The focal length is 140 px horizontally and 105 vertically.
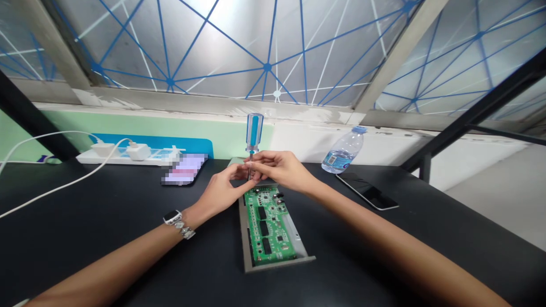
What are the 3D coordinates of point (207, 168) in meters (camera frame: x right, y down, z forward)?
(-0.204, 0.062, 0.416)

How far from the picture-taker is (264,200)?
0.32 m

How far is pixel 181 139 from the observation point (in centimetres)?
39.3

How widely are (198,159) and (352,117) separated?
55.1cm

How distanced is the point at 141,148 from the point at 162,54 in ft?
1.03

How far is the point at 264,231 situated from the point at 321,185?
0.15m

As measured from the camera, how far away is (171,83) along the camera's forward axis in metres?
0.35

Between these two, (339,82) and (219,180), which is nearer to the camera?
(219,180)

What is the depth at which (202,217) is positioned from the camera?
0.701 feet

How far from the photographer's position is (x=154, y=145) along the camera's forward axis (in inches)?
15.61

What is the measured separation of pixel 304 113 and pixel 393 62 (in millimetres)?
272

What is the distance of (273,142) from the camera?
1.502 feet

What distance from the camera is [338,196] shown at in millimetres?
229

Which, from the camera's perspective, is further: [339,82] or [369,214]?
[339,82]

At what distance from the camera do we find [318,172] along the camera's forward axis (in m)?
0.50

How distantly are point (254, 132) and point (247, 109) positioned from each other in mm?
272

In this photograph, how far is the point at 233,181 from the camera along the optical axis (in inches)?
12.92

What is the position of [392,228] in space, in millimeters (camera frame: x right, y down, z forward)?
(160, 134, 216)

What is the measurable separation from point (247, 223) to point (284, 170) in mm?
141

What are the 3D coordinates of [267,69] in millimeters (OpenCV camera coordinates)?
(-17, -304, 370)
